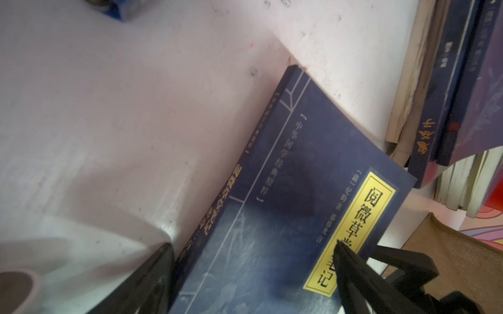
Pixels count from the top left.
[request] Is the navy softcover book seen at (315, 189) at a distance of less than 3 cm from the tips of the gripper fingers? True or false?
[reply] false
